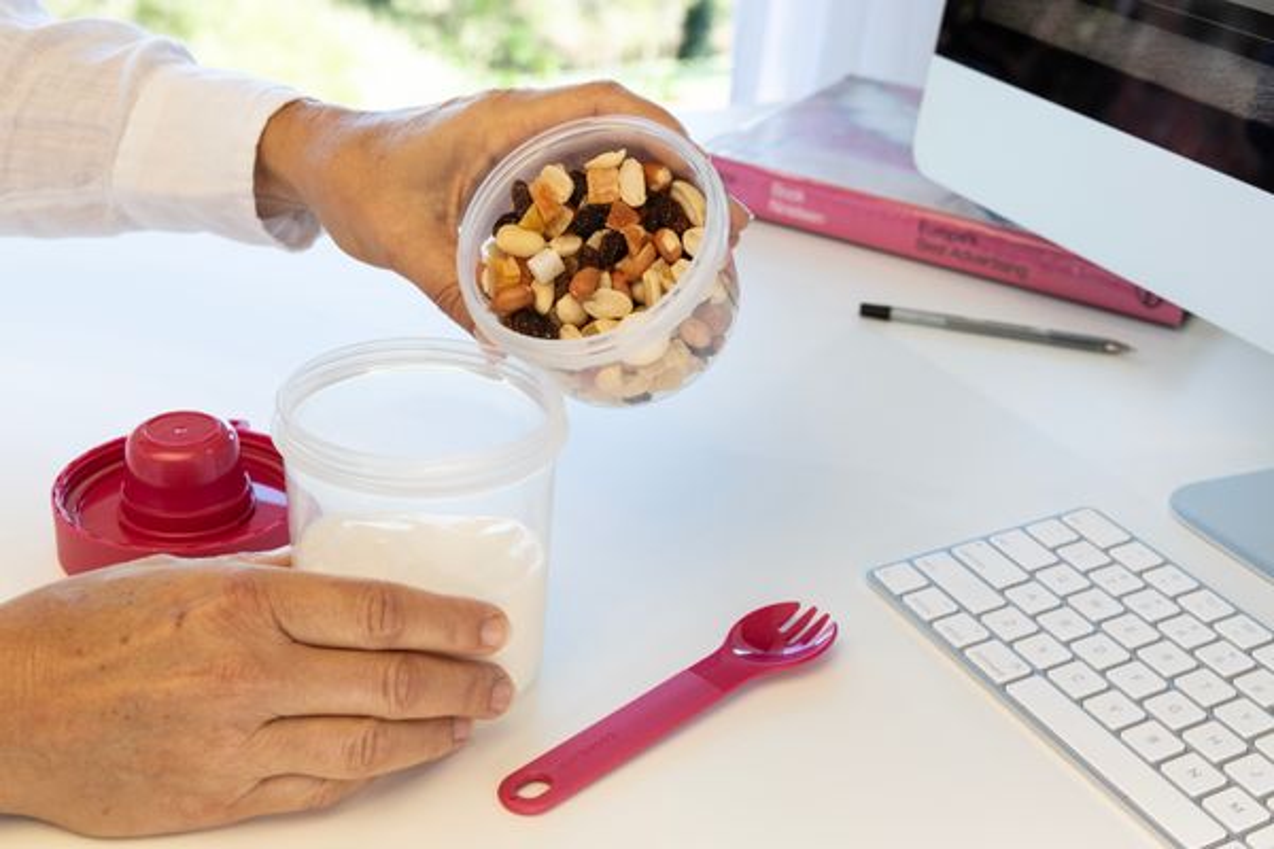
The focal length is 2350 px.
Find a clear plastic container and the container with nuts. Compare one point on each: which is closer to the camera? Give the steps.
Clear plastic container: at (427, 476), depth ≈ 79.1 cm
Container with nuts: at (604, 260), depth ≈ 91.8 cm
Comparison: 79.1 < 91.8
Closer: clear plastic container
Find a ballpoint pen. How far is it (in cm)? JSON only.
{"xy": [994, 330], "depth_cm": 112.0}
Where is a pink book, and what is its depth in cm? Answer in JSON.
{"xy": [894, 200], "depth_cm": 119.5}
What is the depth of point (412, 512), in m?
0.807
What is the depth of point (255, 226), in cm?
106.3
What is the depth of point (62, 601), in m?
0.799
